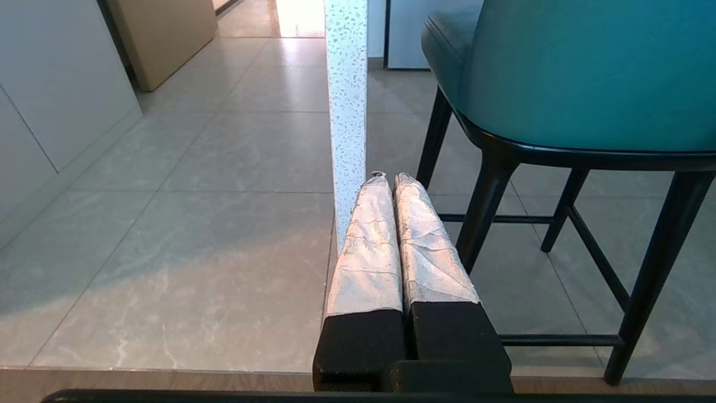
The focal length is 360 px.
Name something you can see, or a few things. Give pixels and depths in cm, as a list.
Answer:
- floor tiles (168, 224): 112.0 cm

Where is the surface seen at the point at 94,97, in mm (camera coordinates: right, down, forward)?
(-1019, -413, 1369)

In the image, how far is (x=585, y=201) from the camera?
122.4cm

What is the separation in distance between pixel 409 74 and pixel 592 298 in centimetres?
156.6

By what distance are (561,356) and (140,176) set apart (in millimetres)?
1429

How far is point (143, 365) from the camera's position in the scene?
778 mm

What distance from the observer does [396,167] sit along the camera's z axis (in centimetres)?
136.9

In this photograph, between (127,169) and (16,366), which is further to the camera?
(127,169)

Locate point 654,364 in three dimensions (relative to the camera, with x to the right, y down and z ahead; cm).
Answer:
(64.5, 34.9, 79.0)

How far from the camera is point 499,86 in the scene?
37.8 centimetres

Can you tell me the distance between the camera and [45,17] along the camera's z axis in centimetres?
116.2

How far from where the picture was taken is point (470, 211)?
532mm

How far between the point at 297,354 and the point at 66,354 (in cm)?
51.8

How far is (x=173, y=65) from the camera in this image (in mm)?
2077

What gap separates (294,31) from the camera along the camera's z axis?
2.768 m

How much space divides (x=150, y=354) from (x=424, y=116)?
4.568 feet

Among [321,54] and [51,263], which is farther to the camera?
[321,54]

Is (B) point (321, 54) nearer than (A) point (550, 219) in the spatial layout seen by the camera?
No
